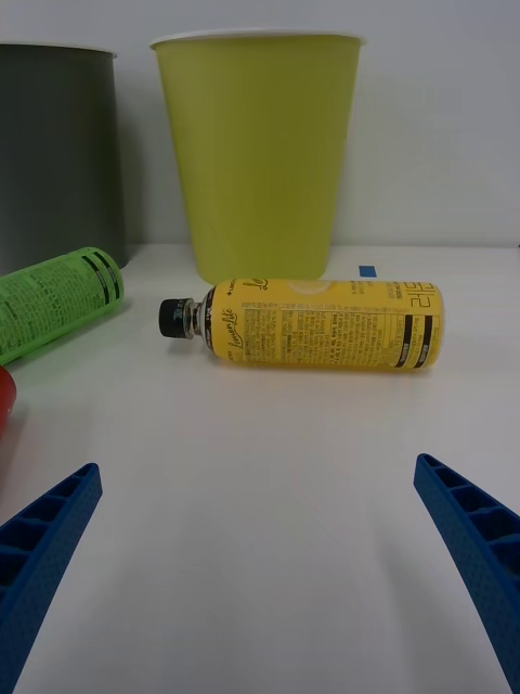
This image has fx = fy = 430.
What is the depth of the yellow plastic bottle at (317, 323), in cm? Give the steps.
True span ≈ 20.4 cm
Opposite edges: (159, 320), (442, 326)
Span in pixels = √((442 - 159)² + (326 - 320)²) = 283 px
Distance from the camera = focal length · true span / span in pixels = 430 · 20.4 / 283 = 31.0 cm
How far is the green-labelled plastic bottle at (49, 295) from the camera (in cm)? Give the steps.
True span ≈ 6.1 cm
Opposite edges: (35, 265), (67, 333)
Span in pixels = √((67 - 35)² + (333 - 265)²) = 75 px
Distance from the camera = focal length · true span / span in pixels = 430 · 6.1 / 75 = 35.0 cm
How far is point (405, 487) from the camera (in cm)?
23.0
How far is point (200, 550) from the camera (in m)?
0.200
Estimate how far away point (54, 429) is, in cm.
27.5
